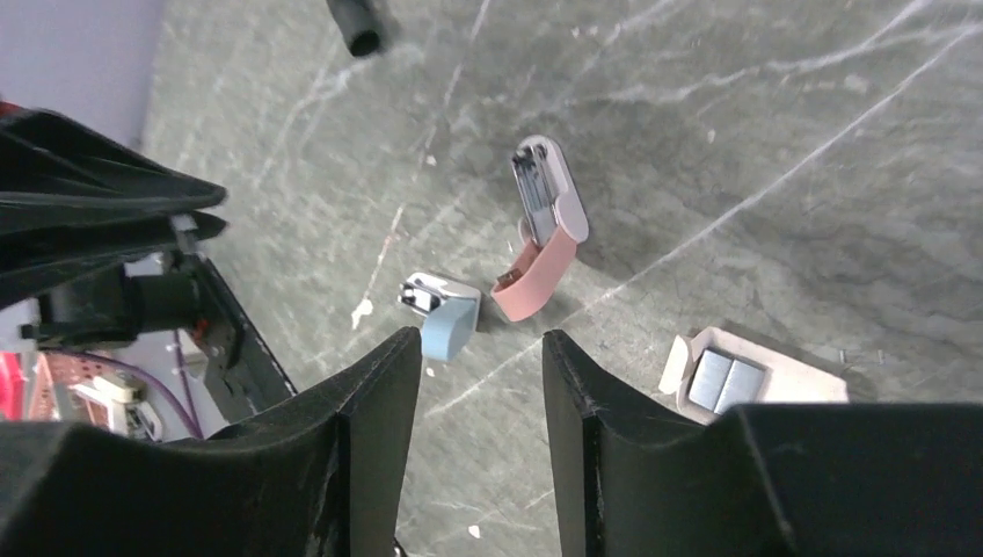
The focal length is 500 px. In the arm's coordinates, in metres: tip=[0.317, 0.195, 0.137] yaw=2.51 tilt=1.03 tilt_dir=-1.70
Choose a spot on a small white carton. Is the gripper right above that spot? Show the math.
Small white carton: at (743, 376)
Going straight down, the gripper lands at: (651, 310)
Gap right in the image ~ 0.044 m
Gap up in the image ~ -0.026 m
Image right, in the arm's axes = (cos(yaw), sin(yaw)) = (cos(2.51), sin(2.51)) = (-0.807, 0.590)
Image up, in the arm's axes = (-sin(yaw), cos(yaw)) = (-0.590, -0.807)
Move = gap right * image right + gap up * image up = 0.044 * (-0.807, 0.590) + (-0.026) * (-0.590, -0.807) = (-0.020, 0.047) m
Target = tip + move = (0.317, 0.195) + (-0.020, 0.047) = (0.297, 0.242) m
Distance to move = sqrt((-0.020)**2 + 0.047**2) = 0.051 m
Lined up (within 0.02 m)? 0.051 >= 0.02, so no
